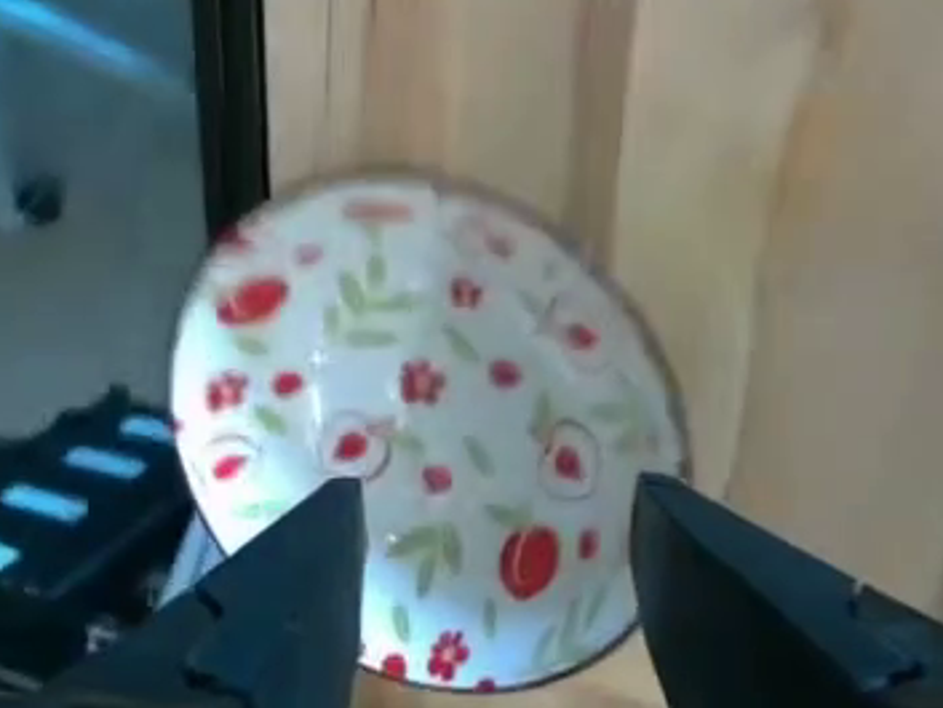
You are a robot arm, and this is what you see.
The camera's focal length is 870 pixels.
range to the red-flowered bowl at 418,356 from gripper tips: 9.6 cm
